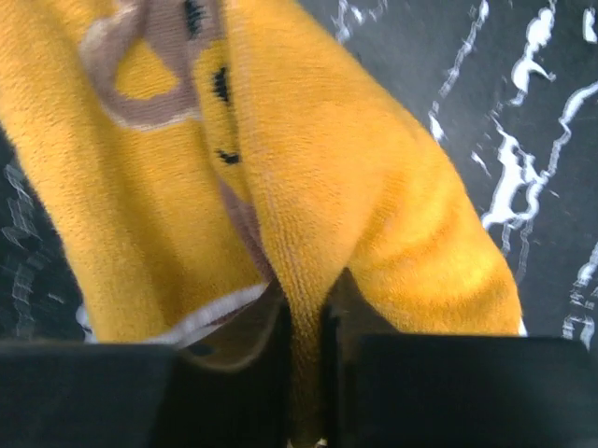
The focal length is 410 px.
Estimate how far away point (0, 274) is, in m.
0.150
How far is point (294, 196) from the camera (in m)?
0.115
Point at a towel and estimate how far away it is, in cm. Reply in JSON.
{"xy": [232, 167], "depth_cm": 12.3}
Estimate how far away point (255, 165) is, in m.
0.114
